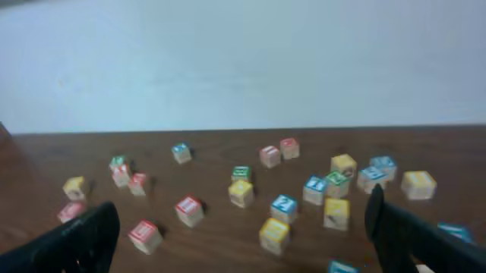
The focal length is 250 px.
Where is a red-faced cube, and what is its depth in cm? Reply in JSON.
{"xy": [146, 237], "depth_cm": 35.4}
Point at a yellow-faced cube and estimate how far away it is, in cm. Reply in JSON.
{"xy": [276, 230], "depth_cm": 33.2}
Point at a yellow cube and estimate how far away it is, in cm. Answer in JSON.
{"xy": [343, 163], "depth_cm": 42.8}
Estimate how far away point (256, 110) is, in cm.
61.0
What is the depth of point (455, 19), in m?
0.437
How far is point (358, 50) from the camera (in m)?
0.493
